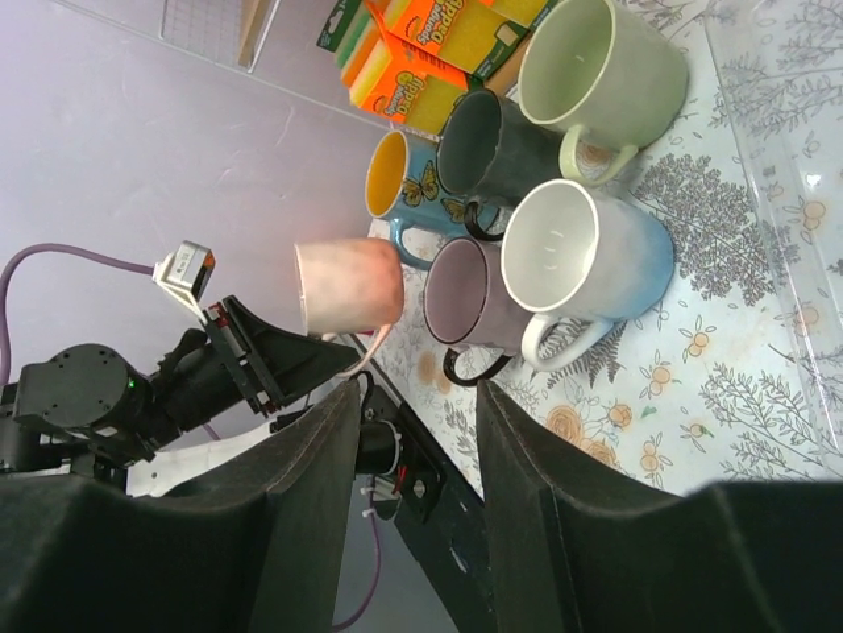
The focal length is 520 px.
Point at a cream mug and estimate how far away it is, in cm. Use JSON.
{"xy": [349, 277], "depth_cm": 42.5}
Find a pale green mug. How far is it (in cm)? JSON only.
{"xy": [601, 78], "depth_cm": 31.8}
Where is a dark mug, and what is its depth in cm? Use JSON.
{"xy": [455, 296], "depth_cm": 45.3}
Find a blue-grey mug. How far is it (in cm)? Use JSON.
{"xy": [408, 197], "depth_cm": 46.8}
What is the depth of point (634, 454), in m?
0.37
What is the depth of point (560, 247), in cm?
39.0
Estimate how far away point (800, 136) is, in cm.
29.9
